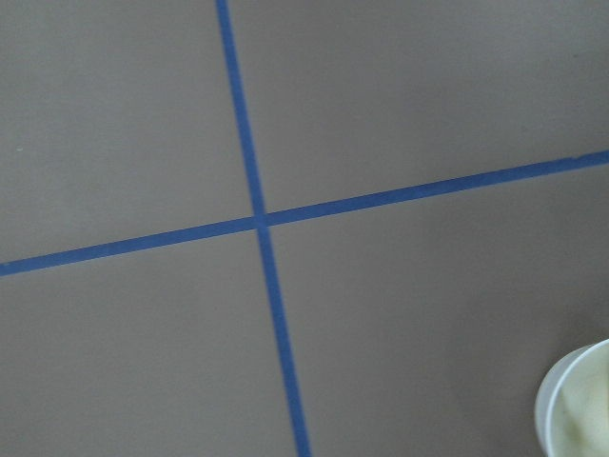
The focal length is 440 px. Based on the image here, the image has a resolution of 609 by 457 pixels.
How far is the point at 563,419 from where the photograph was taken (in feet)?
0.947

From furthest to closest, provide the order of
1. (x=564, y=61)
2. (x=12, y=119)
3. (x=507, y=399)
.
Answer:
(x=12, y=119) > (x=564, y=61) > (x=507, y=399)

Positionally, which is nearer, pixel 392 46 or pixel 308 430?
pixel 308 430

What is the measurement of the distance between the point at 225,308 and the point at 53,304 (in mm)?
133

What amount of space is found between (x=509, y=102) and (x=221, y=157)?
22.1 cm

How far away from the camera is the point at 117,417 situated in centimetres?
31.9

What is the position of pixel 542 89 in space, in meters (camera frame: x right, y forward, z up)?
(0.177, 0.328, 0.106)

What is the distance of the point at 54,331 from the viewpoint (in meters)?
0.333

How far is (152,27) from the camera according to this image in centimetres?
36.6

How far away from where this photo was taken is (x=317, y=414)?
30.7 centimetres

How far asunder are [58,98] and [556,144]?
0.390 m

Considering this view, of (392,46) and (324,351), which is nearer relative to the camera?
(324,351)

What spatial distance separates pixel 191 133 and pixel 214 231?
81 mm

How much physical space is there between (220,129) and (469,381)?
0.847 ft

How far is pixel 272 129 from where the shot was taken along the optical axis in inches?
13.48

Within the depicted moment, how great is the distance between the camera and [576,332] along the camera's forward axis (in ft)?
0.982

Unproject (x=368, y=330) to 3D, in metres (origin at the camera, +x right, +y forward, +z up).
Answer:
(0.045, 0.312, -0.070)

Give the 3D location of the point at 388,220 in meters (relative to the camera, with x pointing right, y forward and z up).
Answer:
(0.061, 0.323, 0.008)

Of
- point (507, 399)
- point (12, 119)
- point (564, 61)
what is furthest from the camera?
point (12, 119)

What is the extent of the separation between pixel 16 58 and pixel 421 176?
1.148 ft

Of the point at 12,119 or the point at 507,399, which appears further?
the point at 12,119

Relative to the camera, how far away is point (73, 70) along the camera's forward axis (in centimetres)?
36.6

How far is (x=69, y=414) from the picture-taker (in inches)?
12.70
